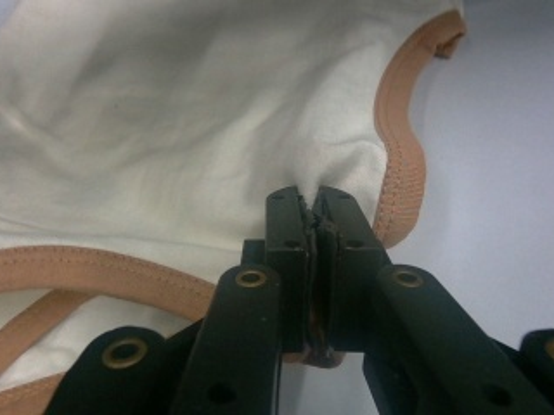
1. the cream garment at <120, 130> or the spot at pixel <371, 151> nearer to camera
That's the spot at pixel <371, 151>.
2. Is the spot at pixel <431, 147> less than 6 cm away from where the picture was taken?
no
3. What's the depth of the spot at pixel <345, 23> in this frame? [cm]
Close to 17.0 cm.
4. Need the farther of the spot at pixel <229, 260> and the spot at pixel <437, 37> from the camera.
The spot at pixel <437, 37> is more distant.
5. Say the depth of the spot at pixel <219, 132>. [cm]
I'd say 16.3 cm.
6. distance the spot at pixel <219, 132> and the cream garment at <120, 130>
[cm]
That's roughly 4.8 cm.
7. distance from camera to the spot at pixel <231, 42>? [cm]
Approximately 18.1 cm.
8. Please estimate how far the spot at pixel <371, 151> lies from the spot at pixel <437, 37>. [cm]
That's roughly 7.9 cm.
